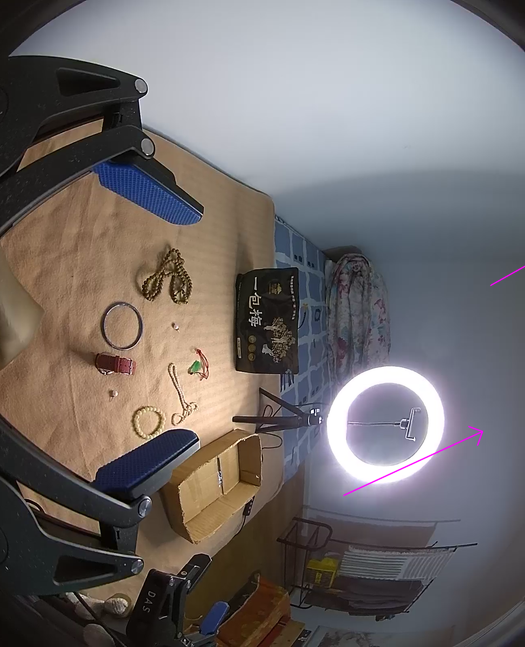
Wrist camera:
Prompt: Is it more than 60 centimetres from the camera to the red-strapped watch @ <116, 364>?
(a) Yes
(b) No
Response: b

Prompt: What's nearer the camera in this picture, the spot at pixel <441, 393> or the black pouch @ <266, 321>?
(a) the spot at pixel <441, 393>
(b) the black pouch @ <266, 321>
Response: b

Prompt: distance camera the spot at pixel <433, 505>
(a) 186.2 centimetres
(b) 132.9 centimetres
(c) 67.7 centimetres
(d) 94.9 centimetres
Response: b

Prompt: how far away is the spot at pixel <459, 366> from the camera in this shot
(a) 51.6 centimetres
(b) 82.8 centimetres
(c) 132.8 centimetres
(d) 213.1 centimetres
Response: c

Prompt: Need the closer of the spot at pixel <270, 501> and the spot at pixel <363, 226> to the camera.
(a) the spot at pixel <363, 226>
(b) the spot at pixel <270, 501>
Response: a

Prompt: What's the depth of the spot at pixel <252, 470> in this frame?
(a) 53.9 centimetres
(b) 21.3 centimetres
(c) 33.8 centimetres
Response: a

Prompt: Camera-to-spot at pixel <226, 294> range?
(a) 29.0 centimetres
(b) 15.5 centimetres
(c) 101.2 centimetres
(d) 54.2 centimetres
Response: d

